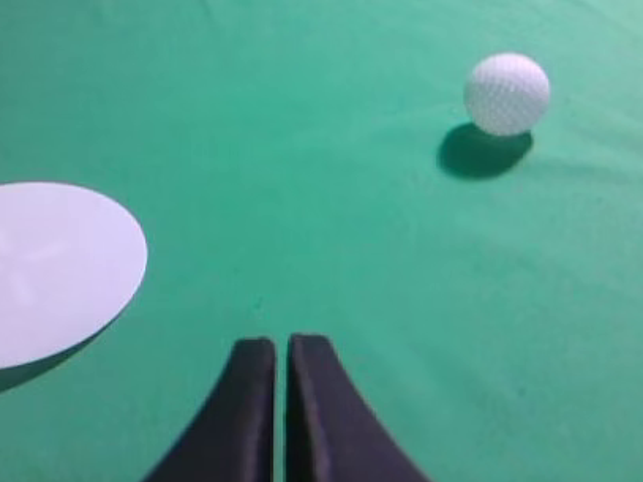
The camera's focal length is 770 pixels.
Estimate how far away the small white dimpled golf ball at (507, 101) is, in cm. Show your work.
Actual size ≈ 3.9 cm
Edge pixels: (507, 52), (507, 135)
Size in the image = 135 - 52 = 83 px
Depth = focal length · actual size / size in the image = 770 · 3.9 / 83 = 36.2 cm
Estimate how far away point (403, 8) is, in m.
0.520
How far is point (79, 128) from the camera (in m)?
0.447
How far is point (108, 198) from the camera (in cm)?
38.1
